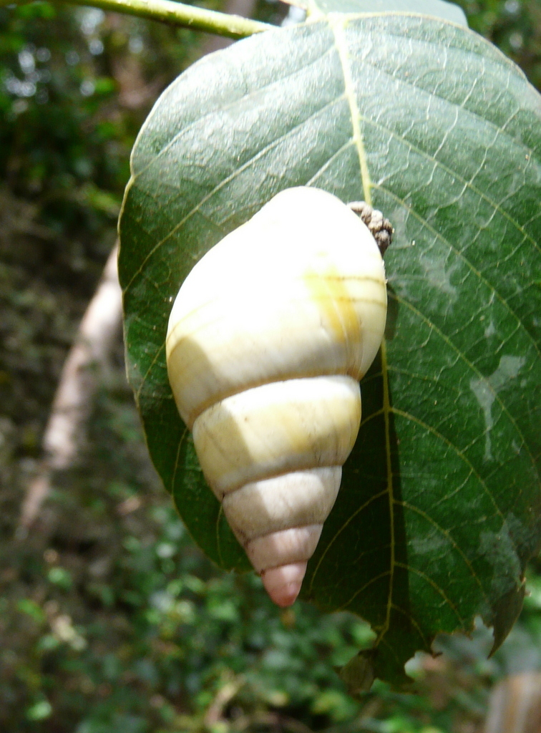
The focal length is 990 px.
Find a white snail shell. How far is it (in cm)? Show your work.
Pixel: (278, 371)
Edges: (269, 594), (295, 190)
Span in the image = √((295 - 269)² + (594 - 190)²) = 405 px
True span ≈ 4.8 cm
Depth = focal length × true span / span in the image = 990 × 4.8 / 405 = 11.7 cm
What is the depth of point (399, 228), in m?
0.13
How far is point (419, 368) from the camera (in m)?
0.13
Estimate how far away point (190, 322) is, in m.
0.12
